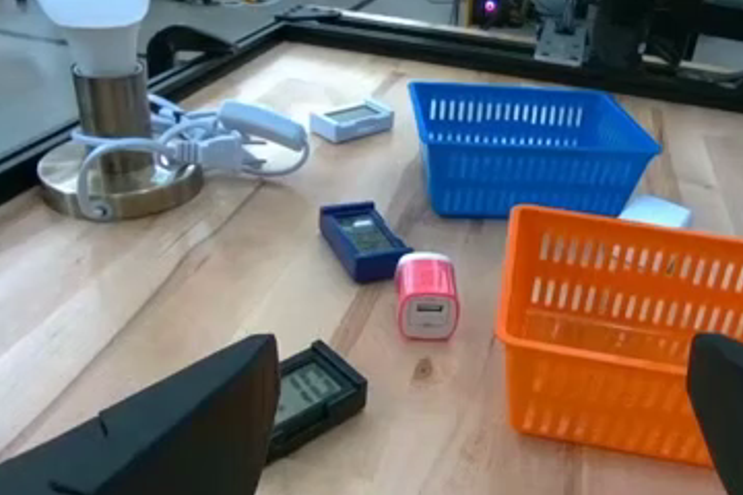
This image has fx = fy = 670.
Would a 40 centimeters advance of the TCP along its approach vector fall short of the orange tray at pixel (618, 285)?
No

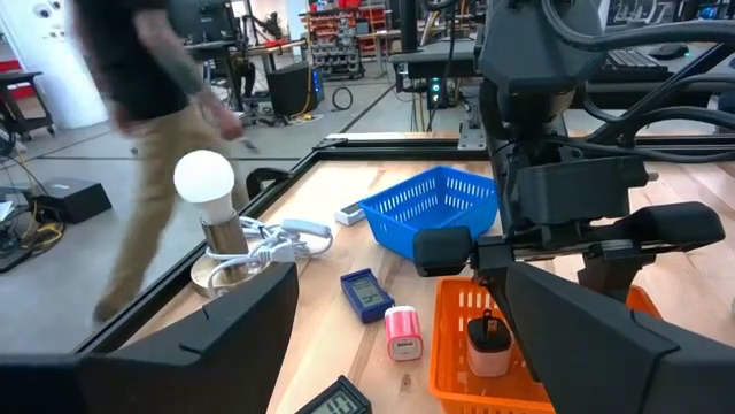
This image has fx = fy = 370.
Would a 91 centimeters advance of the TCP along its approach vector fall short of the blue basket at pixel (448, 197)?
No

